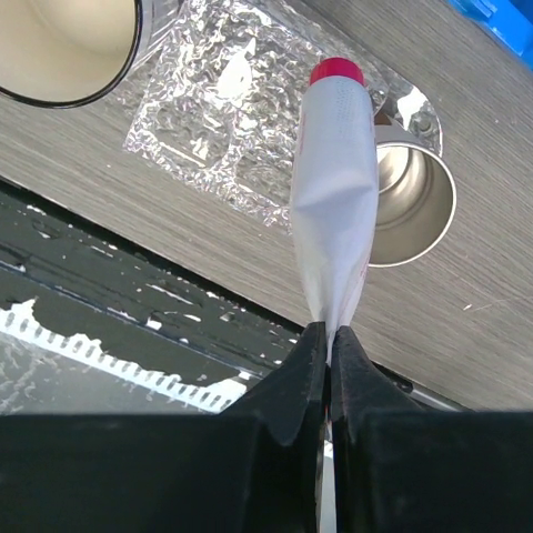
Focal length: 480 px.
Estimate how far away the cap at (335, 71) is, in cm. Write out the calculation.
True size ~ 2.0 cm
Edges: (312, 71), (361, 71)
Apparent size = 361 - 312 = 49 px
Distance from the camera = focal length * true size / apparent size = 480 * 2.0 / 49 = 19.6 cm
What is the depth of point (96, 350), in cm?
41.5
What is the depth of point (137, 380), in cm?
43.8
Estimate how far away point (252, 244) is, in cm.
37.5
